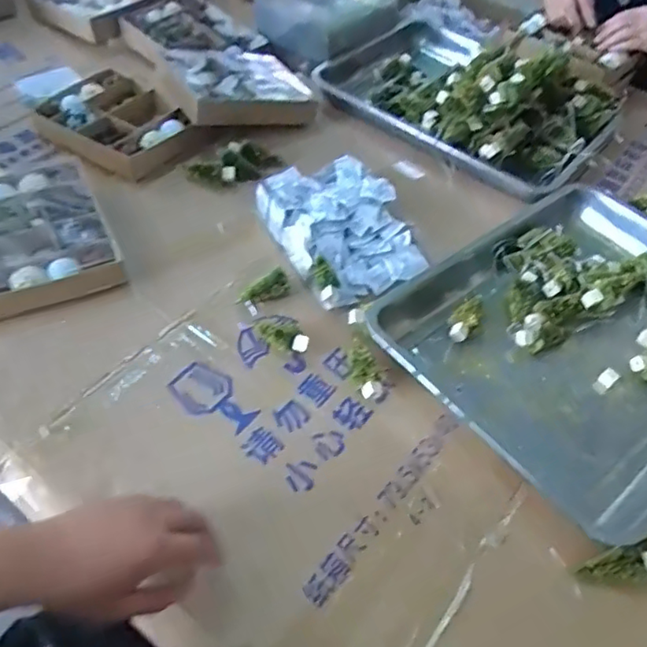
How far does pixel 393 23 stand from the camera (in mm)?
1100

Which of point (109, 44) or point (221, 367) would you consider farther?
point (109, 44)

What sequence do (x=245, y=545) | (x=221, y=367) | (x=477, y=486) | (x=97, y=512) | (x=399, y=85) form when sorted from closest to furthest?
1. (x=97, y=512)
2. (x=245, y=545)
3. (x=477, y=486)
4. (x=221, y=367)
5. (x=399, y=85)

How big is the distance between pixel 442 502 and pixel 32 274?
515mm

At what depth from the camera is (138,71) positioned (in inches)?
40.17

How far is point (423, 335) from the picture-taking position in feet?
2.40

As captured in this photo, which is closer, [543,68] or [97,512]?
[97,512]

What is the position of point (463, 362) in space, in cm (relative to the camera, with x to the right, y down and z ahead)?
(16.0, 4.5, 68.8)

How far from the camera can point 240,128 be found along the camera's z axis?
90.9 cm

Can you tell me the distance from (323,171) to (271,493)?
458 millimetres

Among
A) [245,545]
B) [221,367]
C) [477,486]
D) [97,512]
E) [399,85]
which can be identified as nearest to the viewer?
[97,512]

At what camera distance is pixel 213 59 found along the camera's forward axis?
3.386 feet

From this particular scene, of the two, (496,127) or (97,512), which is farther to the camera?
(496,127)

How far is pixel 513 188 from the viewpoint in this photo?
0.88 metres

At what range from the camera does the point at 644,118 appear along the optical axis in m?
1.07

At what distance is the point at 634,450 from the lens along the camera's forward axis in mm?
634

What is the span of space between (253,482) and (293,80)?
2.359 feet

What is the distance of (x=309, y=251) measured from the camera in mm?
754

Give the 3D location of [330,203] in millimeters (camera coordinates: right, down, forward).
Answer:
(9, -159, 795)

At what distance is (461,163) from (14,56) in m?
0.78

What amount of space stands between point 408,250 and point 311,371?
0.726 ft

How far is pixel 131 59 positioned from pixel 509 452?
2.893ft

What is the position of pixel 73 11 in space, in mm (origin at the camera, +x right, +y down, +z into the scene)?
(-448, -559, 1078)
